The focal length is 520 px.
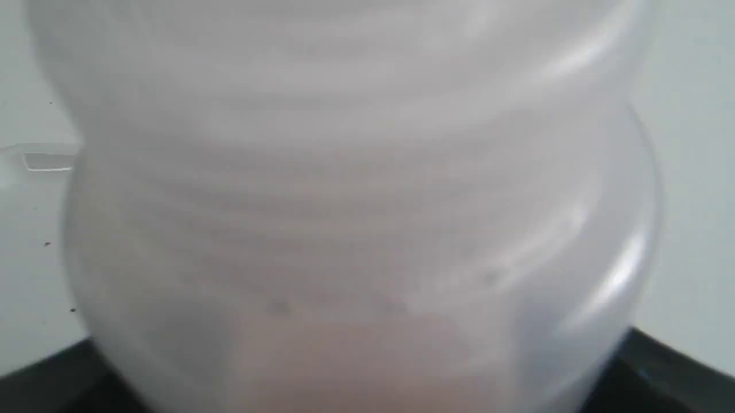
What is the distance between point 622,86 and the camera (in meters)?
0.294

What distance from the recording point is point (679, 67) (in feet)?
0.976

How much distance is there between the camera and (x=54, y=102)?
0.313m

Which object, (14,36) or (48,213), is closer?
(48,213)

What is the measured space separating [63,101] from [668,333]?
332 mm

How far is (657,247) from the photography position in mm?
223

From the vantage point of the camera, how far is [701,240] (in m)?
0.223

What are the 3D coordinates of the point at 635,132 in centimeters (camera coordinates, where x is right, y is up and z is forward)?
(13.5, 2.2, 27.1)

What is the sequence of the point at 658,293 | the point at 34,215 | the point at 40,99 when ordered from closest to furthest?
1. the point at 658,293
2. the point at 34,215
3. the point at 40,99

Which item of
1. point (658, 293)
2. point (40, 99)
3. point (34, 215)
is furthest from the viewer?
point (40, 99)

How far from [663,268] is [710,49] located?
0.164 m

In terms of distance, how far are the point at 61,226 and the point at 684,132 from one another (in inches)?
12.21

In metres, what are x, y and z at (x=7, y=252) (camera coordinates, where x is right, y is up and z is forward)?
(-0.169, -0.035, 0.243)

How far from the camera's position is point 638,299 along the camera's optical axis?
8.18 inches

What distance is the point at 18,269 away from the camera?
0.236m

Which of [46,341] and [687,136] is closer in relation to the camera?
[46,341]

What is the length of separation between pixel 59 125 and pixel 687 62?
0.359 metres

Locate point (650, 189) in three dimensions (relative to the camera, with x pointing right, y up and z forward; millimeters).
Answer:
(129, -6, 245)

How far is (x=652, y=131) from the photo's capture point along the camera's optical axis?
0.875ft

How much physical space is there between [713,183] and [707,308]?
68mm

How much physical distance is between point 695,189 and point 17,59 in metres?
0.404

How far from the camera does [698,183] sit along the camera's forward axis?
0.243 metres

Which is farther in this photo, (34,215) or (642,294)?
(34,215)
